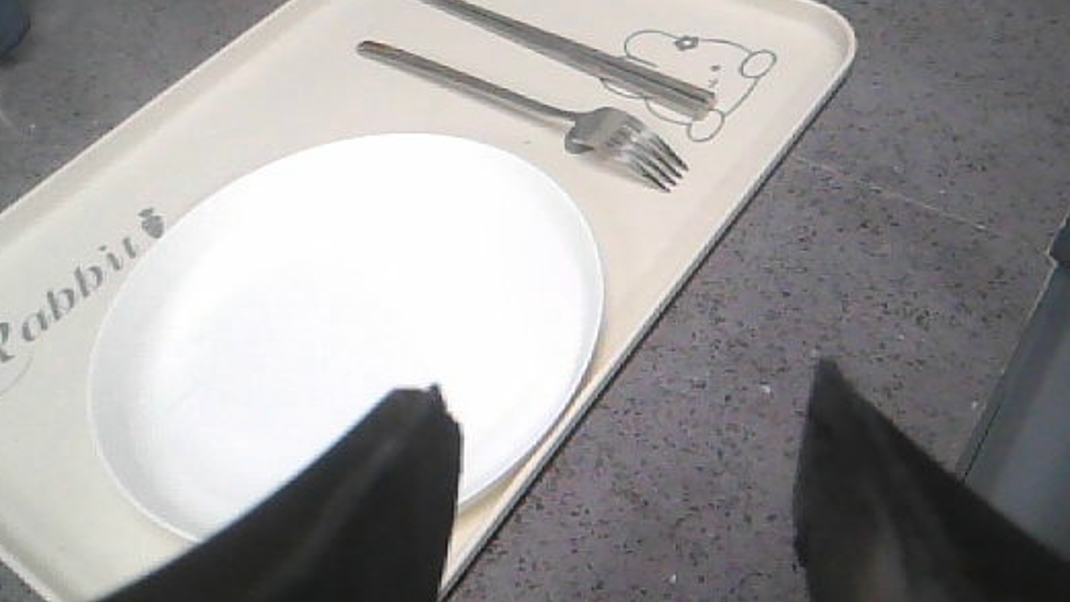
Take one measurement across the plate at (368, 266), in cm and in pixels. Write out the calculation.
True size ≈ 18.1 cm
Edges: (93, 362), (602, 294)
Size in the image = √((602 - 93)² + (362 - 294)²) = 514 px
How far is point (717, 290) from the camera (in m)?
0.383
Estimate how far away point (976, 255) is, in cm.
38.4
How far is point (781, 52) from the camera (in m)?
0.469
